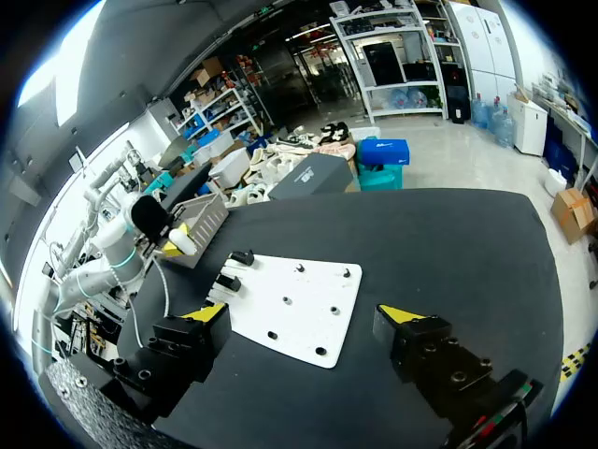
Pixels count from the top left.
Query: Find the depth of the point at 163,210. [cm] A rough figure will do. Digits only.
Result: 33
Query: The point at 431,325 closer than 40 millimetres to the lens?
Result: No.
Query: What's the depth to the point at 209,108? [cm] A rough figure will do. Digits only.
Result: 321
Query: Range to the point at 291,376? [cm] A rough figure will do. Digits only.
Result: 22
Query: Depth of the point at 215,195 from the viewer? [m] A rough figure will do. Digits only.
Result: 0.55
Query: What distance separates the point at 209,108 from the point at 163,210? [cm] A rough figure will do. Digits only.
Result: 423
